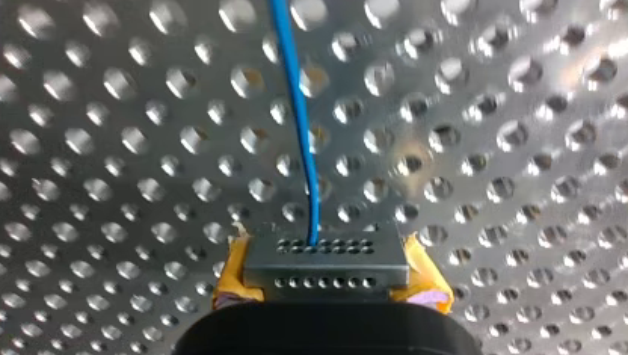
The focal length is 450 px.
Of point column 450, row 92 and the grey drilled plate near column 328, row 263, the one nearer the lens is the grey drilled plate near column 328, row 263.
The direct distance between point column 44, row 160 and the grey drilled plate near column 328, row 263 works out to 0.115 m.
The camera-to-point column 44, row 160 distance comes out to 0.161 m.
